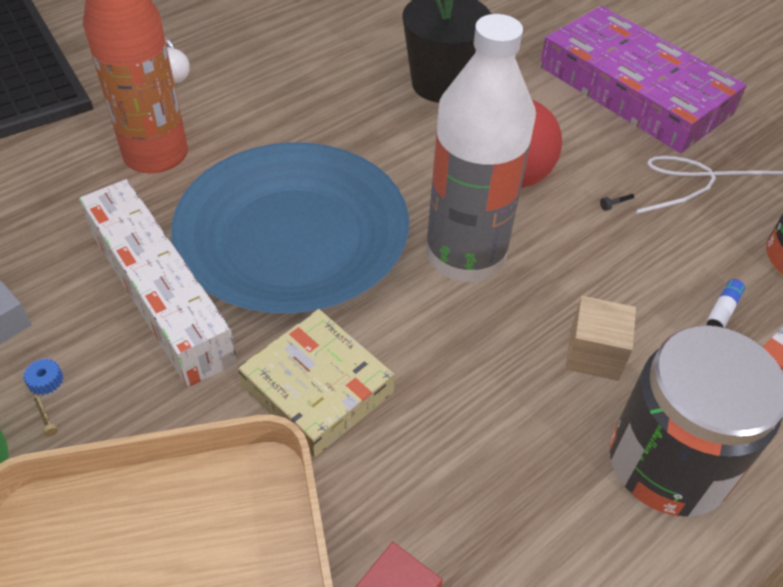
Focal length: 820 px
> I want to know how far the jar @ (697, 420) is from the camera. Give it in centimeters. Reply in plain English.
47.0 centimeters.
> In three-dimensional space, how far apart are the plate @ (291, 227) and the gear @ (43, 377)? Give it in centimeters. Reply in plain English.
That's roughly 22.9 centimeters.
> Distance between the spot at pixel (152, 308) and the spot at pixel (565, 99) please
Give it in centimeters. Reply in plain English.
approx 46.9 centimeters
> Please report the distance between the lens and the plate @ (291, 227). Give it in centimeters. Reply in plain English.
70.0 centimeters.
> Is distance camera to the gear @ (43, 377) smaller than 100 centimeters?
Yes
